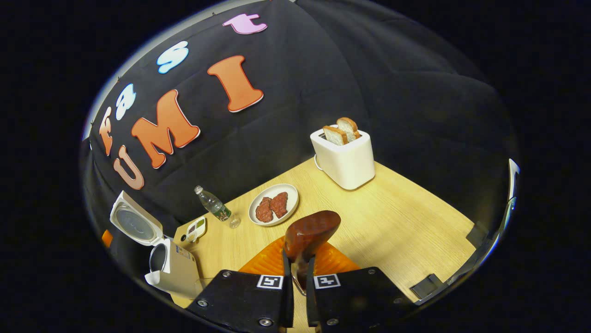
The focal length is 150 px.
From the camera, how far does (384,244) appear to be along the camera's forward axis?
236 millimetres

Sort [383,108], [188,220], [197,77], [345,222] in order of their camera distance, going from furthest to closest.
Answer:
1. [188,220]
2. [383,108]
3. [197,77]
4. [345,222]

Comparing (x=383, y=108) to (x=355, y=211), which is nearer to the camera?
(x=355, y=211)

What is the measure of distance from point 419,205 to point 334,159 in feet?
0.873

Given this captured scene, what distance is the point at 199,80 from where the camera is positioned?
16.12 inches

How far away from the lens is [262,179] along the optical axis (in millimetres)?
710

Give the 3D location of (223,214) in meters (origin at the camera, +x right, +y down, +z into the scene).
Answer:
(-0.252, 0.175, 0.445)

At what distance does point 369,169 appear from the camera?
0.386 m

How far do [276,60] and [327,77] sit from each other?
0.834ft

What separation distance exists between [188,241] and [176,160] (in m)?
0.443

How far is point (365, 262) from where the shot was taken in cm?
22.3

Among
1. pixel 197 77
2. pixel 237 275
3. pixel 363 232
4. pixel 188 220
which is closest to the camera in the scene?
pixel 237 275

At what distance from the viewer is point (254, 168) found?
26.45 inches

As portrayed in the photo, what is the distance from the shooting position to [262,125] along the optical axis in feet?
1.962

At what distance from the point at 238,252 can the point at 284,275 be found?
1.354 ft

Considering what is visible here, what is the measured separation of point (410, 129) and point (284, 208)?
0.645 meters

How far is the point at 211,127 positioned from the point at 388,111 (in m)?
0.798

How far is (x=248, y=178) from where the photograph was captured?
687 millimetres

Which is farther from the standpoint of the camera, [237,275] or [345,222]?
[345,222]

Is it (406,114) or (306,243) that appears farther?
(406,114)

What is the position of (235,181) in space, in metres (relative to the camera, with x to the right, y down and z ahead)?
(-0.298, 0.069, 0.675)

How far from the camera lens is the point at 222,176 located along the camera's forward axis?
642mm

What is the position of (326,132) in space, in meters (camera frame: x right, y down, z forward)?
(0.092, -0.129, 0.441)
